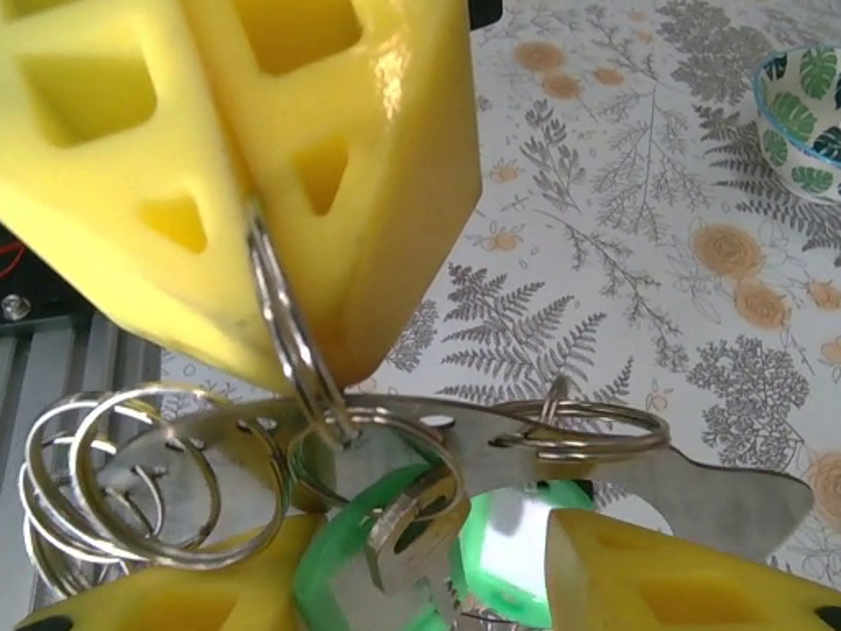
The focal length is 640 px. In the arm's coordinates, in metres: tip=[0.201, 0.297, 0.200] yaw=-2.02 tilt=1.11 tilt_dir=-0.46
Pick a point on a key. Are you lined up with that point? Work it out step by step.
Key: at (411, 552)
Spot straight below the gripper: (440, 543)
Gap right in the picture ≈ -0.005 m
Gap up in the picture ≈ -0.004 m
Picture right, in the arm's axes = (cos(yaw), sin(yaw)) = (cos(-2.02), sin(-2.02)) = (-0.434, -0.901)
Picture up, in the arm's axes = (-sin(yaw), cos(yaw)) = (0.901, -0.434)
Move = gap right · picture right + gap up · picture up = -0.005 · (-0.434, -0.901) + (-0.004) · (0.901, -0.434) = (-0.001, 0.006) m
Goal = tip + move = (0.201, 0.297) + (-0.001, 0.006) = (0.200, 0.303) m
Distance to move = √((-0.001)² + 0.006²) = 0.006 m
Lined up (within 0.02 m)? 0.006 < 0.02, so yes
